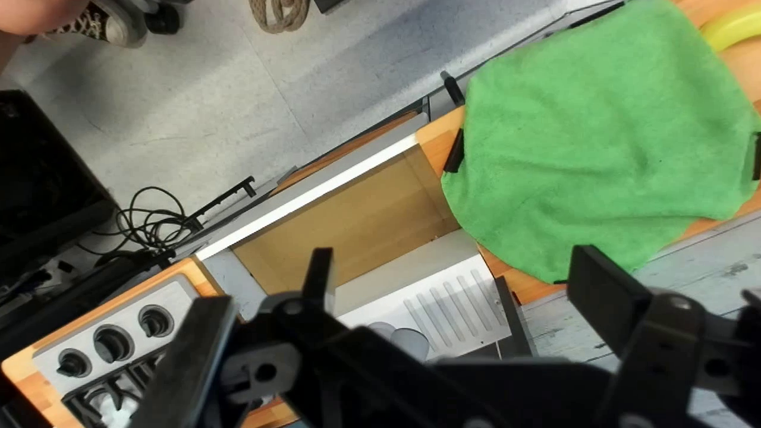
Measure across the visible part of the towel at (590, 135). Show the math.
Physical span ≈ 25.7 cm
Opposite edges: (539, 42), (654, 252)
Span in the image = sqrt((654 - 539)^2 + (252 - 42)^2) = 239 px
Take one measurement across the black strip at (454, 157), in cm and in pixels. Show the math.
Physical span ≈ 3.9 cm
Opposite edges: (449, 172), (463, 138)
Span in the image = sqrt((463 - 449)^2 + (172 - 138)^2) = 37 px
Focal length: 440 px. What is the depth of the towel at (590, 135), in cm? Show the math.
Depth = focal length * physical span / span in the image = 440 * 25.7 / 239 = 47.3 cm
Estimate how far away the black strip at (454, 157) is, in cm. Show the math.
Depth = focal length * physical span / span in the image = 440 * 3.9 / 37 = 46.4 cm
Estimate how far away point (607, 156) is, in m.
0.450
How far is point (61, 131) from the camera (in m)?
1.206
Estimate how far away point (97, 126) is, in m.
1.186
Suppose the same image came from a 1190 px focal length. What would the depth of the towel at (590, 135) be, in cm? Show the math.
Depth = focal length * physical span / span in the image = 1190 * 25.7 / 239 = 128.0 cm
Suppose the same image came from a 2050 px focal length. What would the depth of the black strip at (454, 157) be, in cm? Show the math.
Depth = focal length * physical span / span in the image = 2050 * 3.9 / 37 = 216.1 cm
